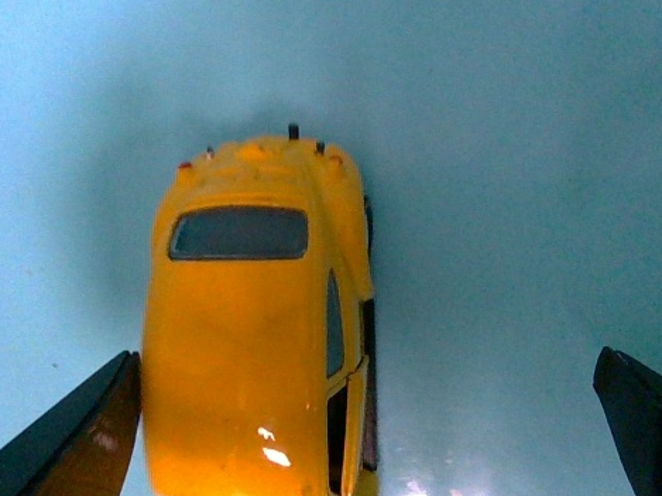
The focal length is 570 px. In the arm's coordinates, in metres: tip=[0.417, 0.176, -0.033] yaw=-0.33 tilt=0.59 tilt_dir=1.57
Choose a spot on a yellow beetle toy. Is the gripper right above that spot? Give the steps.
Yellow beetle toy: pixel (249, 370)
Spot straight below the gripper: (360, 355)
Offset right in the picture ≈ -0.015 m
Offset up in the picture ≈ 0.000 m
Picture right, in the arm's axes = (cos(yaw), sin(yaw)) = (cos(-0.33), sin(-0.33)) = (0.946, -0.324)
Picture up, in the arm's axes = (-sin(yaw), cos(yaw)) = (0.324, 0.946)
Move = offset right × picture right + offset up × picture up = -0.015 × (0.946, -0.324) + 0.000 × (0.324, 0.946) = (-0.014, 0.005) m
New position = tip + move = (0.417, 0.176) + (-0.014, 0.005) = (0.403, 0.181) m
Length of the move = √((-0.014)² + 0.005²) = 0.015 m
Lined up (within 0.02 m)? 0.015 < 0.02, so yes
